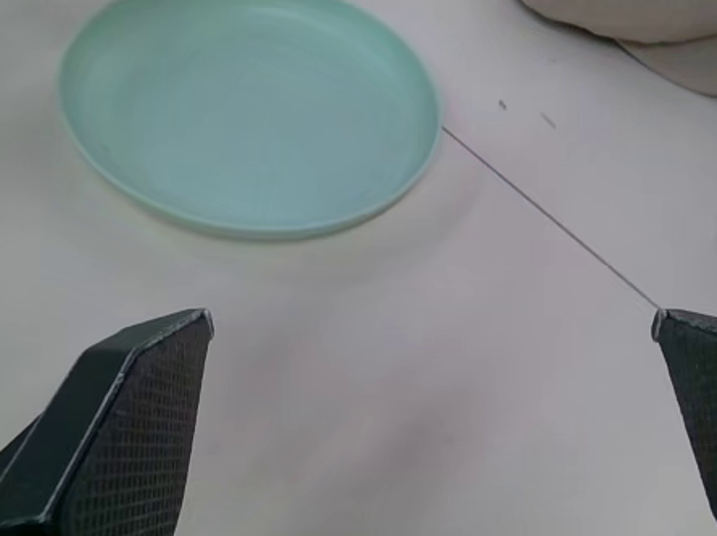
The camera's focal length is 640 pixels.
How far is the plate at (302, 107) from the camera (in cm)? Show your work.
True size ≈ 20.1 cm
Endpoints: (62, 107), (439, 107)
Size in the image = 439 - 62 = 377 px
Distance from the camera = focal length * true size / size in the image = 640 * 20.1 / 377 = 34.1 cm
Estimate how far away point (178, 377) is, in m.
0.086
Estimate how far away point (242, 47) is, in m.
0.380
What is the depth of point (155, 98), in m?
0.341
